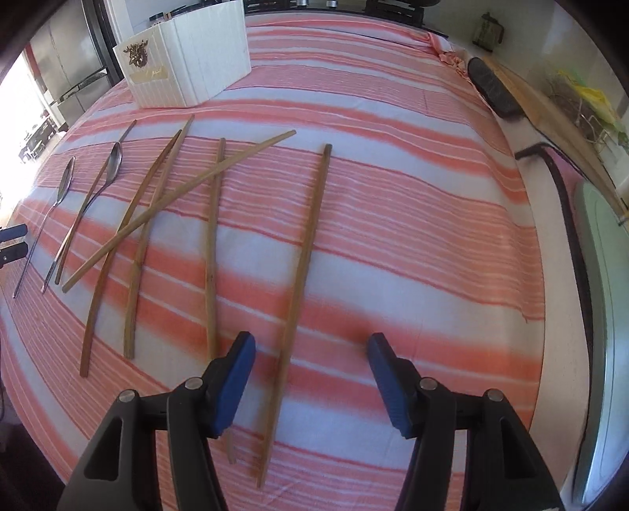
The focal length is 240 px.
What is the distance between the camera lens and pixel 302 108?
19.6 centimetres

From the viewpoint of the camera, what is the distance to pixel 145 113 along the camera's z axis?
21.9 centimetres

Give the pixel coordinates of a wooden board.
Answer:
(550, 117)

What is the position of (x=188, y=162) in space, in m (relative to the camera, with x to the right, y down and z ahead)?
(-0.104, -0.093, 0.172)

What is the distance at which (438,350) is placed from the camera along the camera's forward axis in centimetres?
11.6

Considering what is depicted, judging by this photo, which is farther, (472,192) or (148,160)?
(148,160)

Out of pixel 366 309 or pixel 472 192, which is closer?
pixel 366 309

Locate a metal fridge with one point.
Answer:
(74, 55)

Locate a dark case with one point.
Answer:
(491, 90)

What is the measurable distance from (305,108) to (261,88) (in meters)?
0.078

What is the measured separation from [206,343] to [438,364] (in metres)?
0.128

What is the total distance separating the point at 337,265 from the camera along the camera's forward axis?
0.136 meters

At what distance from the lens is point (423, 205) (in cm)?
15.1

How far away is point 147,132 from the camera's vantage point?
0.198 m

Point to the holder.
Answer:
(185,59)

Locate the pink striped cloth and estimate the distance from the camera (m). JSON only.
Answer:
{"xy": [413, 196], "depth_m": 0.154}

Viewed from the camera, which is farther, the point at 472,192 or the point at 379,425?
the point at 472,192

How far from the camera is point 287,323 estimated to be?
0.409 feet

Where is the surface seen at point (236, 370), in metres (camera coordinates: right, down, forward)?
(-0.029, 0.039, 0.088)

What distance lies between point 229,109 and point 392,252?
0.710ft

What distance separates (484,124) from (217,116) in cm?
31.3

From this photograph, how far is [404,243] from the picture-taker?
0.140 metres
